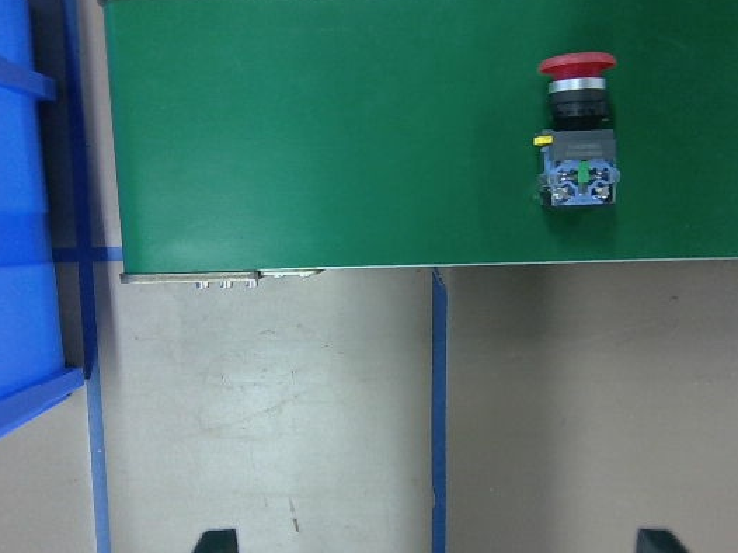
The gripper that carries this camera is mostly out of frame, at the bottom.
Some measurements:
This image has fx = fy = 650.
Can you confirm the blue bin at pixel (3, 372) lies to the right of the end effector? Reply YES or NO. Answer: NO
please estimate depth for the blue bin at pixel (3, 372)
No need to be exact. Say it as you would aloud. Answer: three hundred seventy-two millimetres
